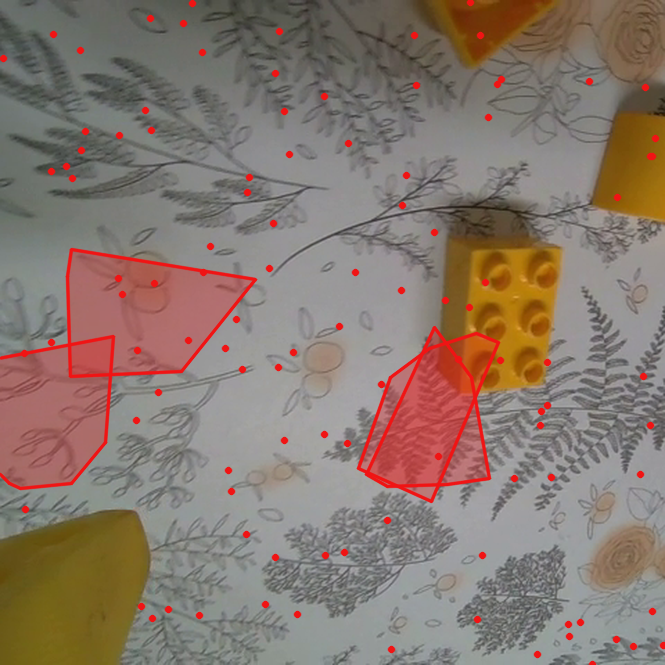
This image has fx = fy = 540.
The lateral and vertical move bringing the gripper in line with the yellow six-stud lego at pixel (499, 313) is 2.8 cm to the right and 0.4 cm up.
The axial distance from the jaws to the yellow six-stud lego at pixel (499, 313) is 8.5 cm.
